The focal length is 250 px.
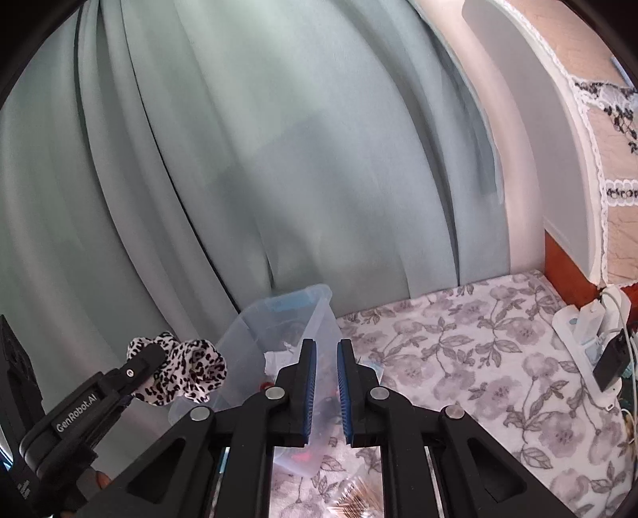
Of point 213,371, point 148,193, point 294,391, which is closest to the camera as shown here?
point 294,391

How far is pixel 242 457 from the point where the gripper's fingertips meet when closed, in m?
0.082

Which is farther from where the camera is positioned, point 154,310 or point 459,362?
point 154,310

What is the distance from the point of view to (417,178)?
0.351 metres

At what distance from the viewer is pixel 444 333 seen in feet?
1.330

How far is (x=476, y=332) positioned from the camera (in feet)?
1.196

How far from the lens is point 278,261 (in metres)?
0.505

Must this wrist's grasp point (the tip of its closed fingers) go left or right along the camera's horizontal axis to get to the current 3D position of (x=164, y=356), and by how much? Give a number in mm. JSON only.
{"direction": "left", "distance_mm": 123}

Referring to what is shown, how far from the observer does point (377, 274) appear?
0.497m

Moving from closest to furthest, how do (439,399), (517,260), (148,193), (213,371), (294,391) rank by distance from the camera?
1. (294,391)
2. (213,371)
3. (439,399)
4. (148,193)
5. (517,260)

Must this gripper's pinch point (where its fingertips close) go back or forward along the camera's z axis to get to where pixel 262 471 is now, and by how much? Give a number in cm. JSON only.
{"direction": "back", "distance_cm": 8.1}

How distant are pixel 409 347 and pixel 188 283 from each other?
445 millimetres

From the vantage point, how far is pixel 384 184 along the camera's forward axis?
14.74 inches

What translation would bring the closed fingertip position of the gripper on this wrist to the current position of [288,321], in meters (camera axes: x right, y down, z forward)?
(-0.071, 0.045, 0.358)

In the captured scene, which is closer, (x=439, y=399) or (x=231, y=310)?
(x=439, y=399)

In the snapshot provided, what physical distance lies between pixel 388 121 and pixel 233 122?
258mm

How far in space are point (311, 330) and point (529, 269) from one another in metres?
0.494

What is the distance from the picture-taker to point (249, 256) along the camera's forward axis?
1.653 feet

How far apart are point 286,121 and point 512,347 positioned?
1.719ft

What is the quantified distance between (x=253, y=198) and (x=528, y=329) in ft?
1.773

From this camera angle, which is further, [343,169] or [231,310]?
[231,310]

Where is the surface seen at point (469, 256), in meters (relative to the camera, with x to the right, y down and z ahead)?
(0.290, -0.049, 0.422)

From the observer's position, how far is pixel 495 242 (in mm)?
400

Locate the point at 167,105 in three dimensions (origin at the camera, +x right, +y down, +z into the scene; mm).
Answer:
(-320, -362, 333)

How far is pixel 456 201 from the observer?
36.2cm

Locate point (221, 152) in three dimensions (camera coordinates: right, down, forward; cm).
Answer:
(-20.4, -26.1, 41.8)

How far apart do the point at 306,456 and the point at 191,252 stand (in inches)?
16.12
